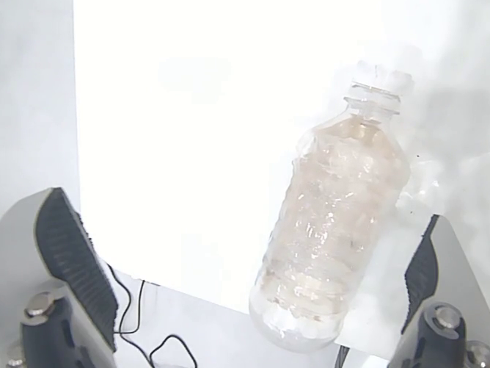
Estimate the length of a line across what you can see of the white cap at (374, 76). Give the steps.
Actual size ≈ 3.7 cm
Opposite edges: (354, 70), (412, 87)
Size in the image = √((412 - 354)² + (87 - 70)²) = 60 px
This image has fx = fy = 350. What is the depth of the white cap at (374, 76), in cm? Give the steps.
Distance from the camera = focal length · actual size / size in the image = 350 · 3.7 / 60 = 21.6 cm
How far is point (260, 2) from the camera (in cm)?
22.4
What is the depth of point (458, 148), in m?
0.217
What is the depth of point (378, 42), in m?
0.211
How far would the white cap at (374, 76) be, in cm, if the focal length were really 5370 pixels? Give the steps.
Distance from the camera = focal length · actual size / size in the image = 5370 · 3.7 / 60 = 331.1 cm
